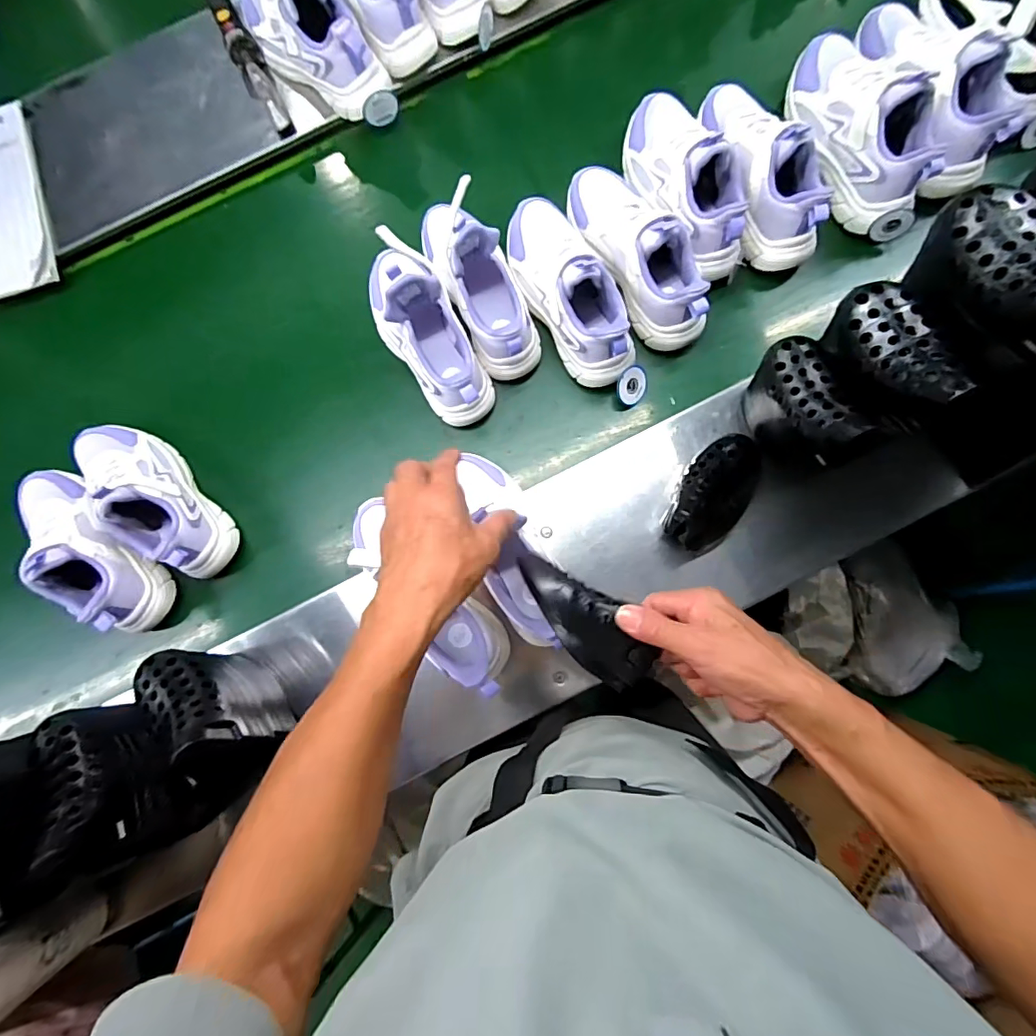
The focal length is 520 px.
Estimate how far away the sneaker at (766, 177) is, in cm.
60.8
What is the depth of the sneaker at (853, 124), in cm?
60.3
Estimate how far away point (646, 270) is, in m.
0.558
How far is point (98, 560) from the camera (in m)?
0.538
